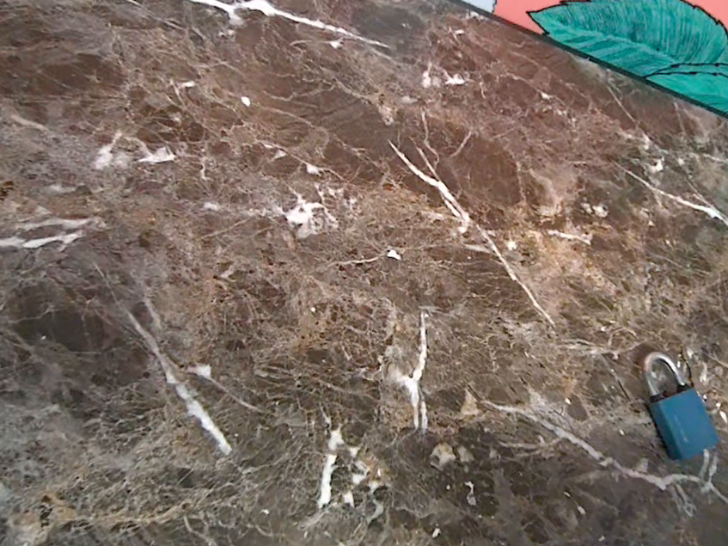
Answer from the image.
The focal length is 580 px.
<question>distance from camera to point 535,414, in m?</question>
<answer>0.374 metres</answer>
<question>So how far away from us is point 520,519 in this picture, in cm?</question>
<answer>34.1 centimetres</answer>
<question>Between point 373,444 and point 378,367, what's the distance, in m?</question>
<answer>0.043 metres</answer>
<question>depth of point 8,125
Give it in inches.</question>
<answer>12.5 inches</answer>
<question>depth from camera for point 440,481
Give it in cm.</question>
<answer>33.1 centimetres</answer>
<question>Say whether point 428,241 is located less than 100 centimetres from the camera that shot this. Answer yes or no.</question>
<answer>Yes</answer>
